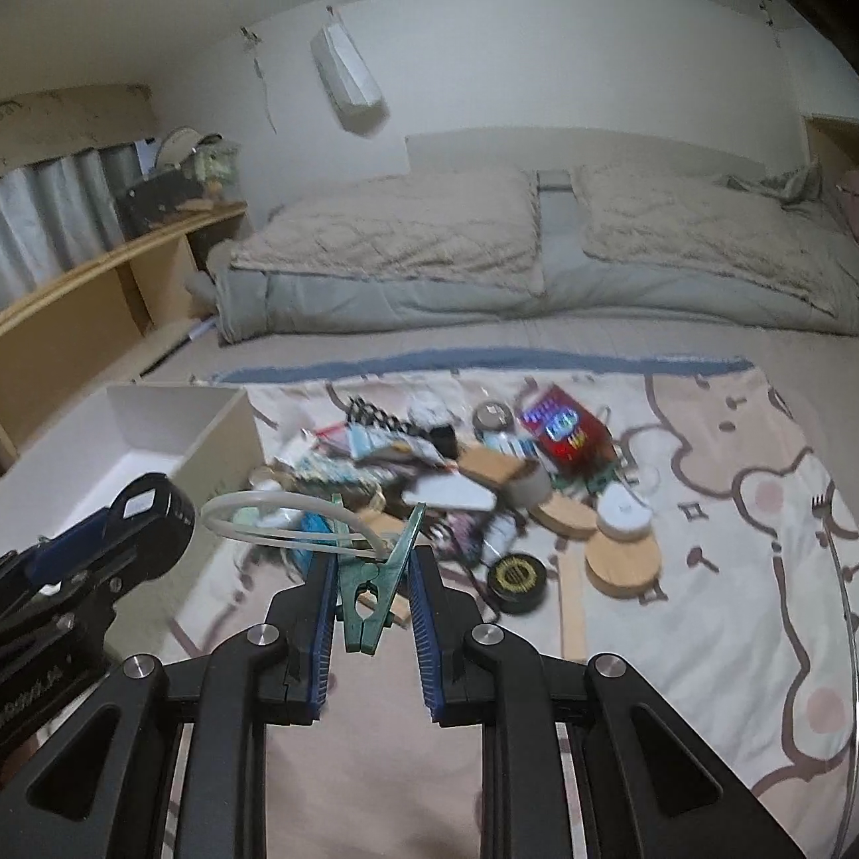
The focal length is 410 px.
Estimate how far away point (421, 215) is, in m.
0.806
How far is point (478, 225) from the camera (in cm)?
74.6
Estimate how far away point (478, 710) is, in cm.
6.5
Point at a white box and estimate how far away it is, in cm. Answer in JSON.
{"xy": [213, 462], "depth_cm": 39.1}
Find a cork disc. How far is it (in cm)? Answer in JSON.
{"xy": [622, 570], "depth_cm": 26.8}
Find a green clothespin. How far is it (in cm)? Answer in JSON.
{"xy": [361, 576], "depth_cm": 11.6}
